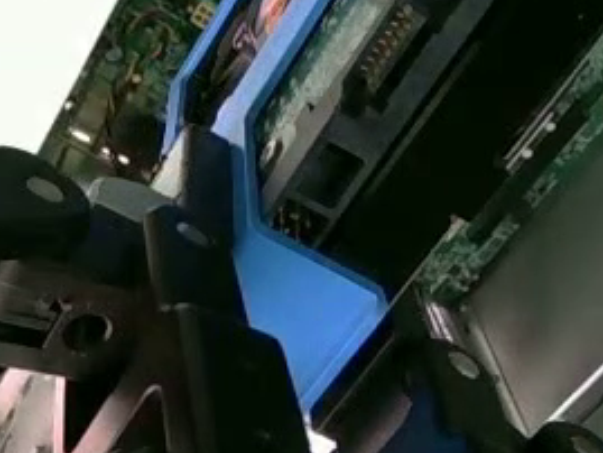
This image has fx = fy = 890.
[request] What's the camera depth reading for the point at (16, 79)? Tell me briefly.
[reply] About 29.7 centimetres from the camera.
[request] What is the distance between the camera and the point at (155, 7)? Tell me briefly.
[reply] I'd estimate 42.9 centimetres.
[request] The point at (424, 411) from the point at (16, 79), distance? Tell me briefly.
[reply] About 22.5 centimetres.
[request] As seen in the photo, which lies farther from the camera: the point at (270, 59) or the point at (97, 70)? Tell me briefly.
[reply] It's the point at (97, 70).
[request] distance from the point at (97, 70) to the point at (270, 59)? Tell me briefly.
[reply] Just about 29.3 centimetres.
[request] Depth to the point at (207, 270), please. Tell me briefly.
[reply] Roughly 10.9 centimetres from the viewpoint.
